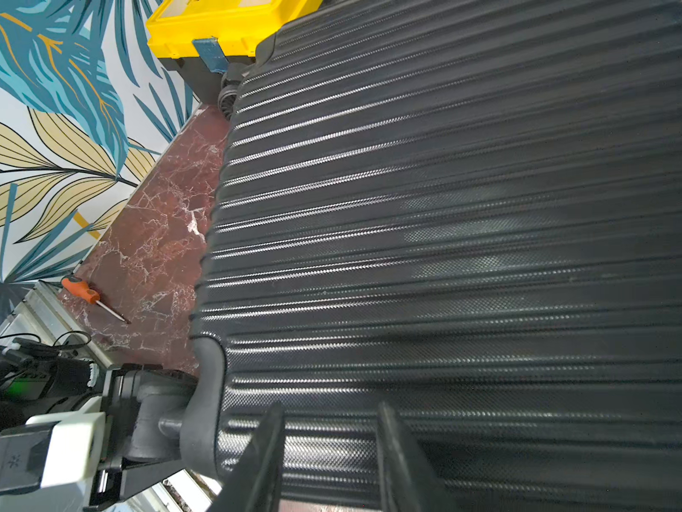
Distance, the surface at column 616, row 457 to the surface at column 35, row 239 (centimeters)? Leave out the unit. 88.0
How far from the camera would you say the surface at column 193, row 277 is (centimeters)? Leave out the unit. 49.3
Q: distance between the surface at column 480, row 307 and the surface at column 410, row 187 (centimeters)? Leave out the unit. 6.6
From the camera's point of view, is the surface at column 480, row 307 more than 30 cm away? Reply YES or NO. NO
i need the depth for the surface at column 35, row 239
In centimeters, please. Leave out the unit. 57.5
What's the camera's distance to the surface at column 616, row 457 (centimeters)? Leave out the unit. 9.5
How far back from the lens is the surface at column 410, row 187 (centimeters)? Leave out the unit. 15.4
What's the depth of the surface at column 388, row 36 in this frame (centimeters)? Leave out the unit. 21.6
